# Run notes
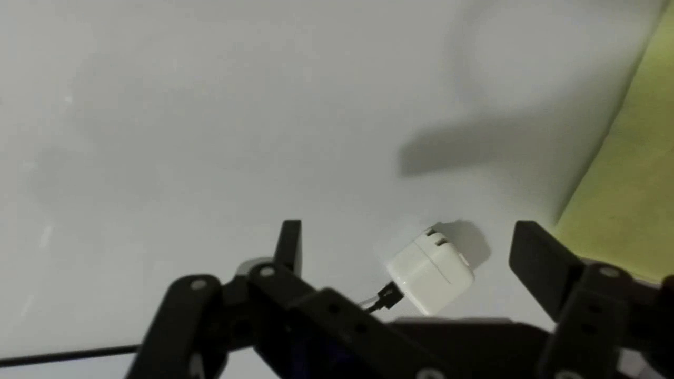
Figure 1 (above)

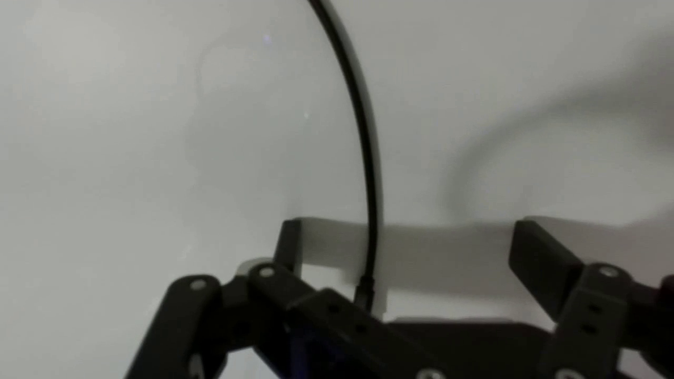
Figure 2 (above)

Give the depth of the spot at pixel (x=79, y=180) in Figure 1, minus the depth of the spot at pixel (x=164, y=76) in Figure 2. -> 5.8 centimeters
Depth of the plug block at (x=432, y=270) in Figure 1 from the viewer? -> 27.5 centimeters
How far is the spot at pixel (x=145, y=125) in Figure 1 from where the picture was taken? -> 19.9 centimeters
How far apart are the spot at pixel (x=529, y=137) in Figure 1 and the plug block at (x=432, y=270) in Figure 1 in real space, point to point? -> 12.2 centimeters
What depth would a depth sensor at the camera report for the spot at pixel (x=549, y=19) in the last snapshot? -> 14.6 centimeters
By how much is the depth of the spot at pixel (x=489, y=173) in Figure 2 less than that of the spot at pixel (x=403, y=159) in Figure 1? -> 9.2 centimeters
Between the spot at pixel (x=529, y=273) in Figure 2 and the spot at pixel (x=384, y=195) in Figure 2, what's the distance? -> 6.3 centimeters
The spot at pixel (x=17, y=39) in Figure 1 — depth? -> 16.9 centimeters
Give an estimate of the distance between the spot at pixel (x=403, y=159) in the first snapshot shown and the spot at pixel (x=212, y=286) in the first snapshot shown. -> 17.7 centimeters
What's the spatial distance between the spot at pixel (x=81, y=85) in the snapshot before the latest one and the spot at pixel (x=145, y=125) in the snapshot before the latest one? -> 3.2 centimeters
